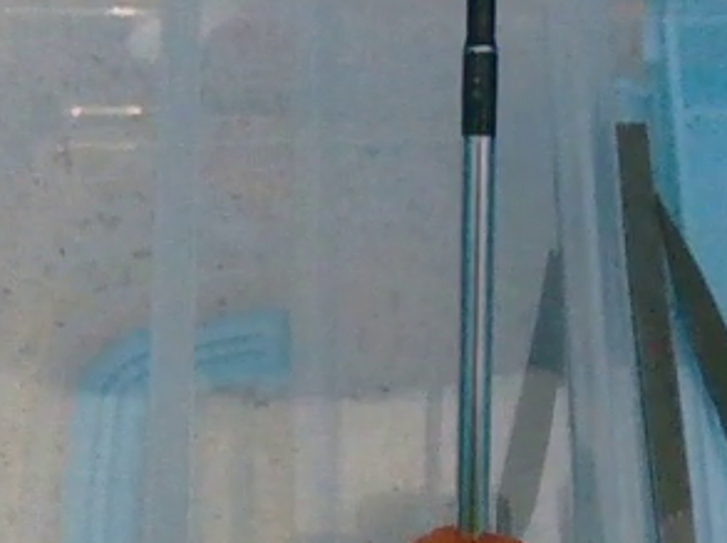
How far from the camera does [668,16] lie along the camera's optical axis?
20.7cm

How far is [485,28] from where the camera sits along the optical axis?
87 mm

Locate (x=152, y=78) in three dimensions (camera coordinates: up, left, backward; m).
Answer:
(0.054, 0.058, -0.281)

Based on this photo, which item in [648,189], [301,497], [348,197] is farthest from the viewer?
[348,197]

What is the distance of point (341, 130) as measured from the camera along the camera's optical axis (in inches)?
10.77

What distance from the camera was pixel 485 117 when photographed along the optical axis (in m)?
0.086

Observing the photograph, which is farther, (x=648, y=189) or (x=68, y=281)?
(x=68, y=281)

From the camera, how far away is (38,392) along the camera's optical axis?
25.6 centimetres

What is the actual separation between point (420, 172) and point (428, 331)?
4.5 centimetres

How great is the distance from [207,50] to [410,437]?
124 mm

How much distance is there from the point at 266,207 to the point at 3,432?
89 millimetres

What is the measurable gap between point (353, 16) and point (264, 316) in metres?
0.092

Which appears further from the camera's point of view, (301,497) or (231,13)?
(231,13)

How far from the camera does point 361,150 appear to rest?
0.272 meters

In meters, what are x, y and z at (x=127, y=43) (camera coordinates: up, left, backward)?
(0.064, 0.066, -0.284)

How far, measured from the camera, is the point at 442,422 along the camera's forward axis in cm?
24.9

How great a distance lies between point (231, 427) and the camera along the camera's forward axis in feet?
0.823

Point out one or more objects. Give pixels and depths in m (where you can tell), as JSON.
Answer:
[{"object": "slim screwdriver", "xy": [475, 296], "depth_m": 0.086}, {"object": "clear lid", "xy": [33, 244]}]
